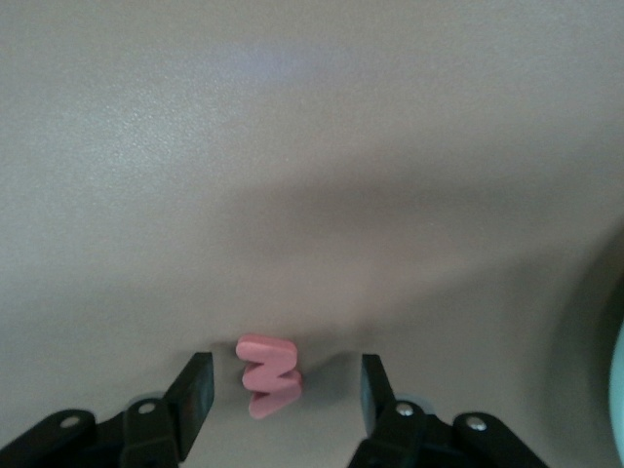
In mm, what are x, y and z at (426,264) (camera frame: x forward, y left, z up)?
(157, -47, -12)

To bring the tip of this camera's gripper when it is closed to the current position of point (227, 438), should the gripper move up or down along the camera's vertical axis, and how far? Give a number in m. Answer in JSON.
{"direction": "down", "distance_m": 0.032}

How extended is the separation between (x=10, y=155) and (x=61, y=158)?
0.020 m

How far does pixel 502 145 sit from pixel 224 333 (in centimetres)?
13.8

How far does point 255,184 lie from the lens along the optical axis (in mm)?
151

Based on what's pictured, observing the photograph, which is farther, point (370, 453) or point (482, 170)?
point (482, 170)

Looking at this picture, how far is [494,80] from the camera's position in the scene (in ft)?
0.477

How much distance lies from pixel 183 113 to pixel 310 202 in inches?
2.37

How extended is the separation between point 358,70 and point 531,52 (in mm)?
67

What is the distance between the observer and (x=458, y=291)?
15.9 cm

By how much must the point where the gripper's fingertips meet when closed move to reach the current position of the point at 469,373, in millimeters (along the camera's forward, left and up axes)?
(2, -79, -1)

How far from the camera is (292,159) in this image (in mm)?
150

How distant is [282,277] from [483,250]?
84 mm

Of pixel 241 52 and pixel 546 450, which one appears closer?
pixel 241 52

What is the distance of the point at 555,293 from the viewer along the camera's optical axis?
0.523 feet

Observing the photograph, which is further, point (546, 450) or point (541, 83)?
point (546, 450)

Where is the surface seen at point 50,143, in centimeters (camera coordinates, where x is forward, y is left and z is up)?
(14.8, 10.4, 3.6)

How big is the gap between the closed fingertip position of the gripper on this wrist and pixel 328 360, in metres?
0.018

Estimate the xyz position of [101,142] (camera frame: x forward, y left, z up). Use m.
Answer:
(0.148, 0.084, 0.037)

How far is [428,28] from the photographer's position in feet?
0.465

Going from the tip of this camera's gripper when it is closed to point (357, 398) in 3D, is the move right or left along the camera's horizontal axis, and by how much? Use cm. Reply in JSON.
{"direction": "right", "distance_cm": 3.0}

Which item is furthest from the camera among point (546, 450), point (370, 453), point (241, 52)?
point (546, 450)

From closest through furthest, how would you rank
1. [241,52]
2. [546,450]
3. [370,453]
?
[370,453]
[241,52]
[546,450]

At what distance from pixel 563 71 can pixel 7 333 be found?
252mm

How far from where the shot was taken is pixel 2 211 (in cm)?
15.2

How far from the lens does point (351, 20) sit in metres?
0.141

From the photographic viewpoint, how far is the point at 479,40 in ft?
0.468
